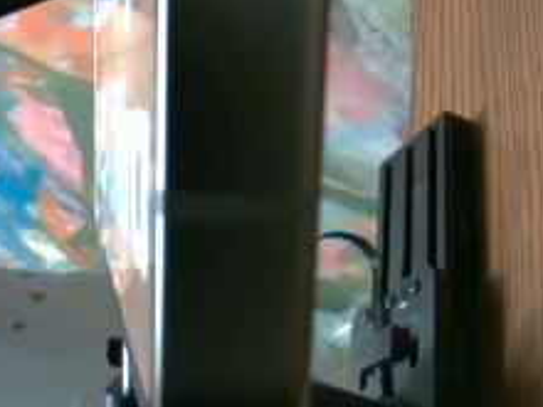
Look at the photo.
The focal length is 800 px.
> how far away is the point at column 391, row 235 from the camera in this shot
46.2 centimeters
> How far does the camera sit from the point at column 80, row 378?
27.6 centimeters
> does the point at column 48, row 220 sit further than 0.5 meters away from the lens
yes
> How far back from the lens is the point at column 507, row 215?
41.6 centimeters
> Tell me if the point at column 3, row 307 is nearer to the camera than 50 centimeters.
yes
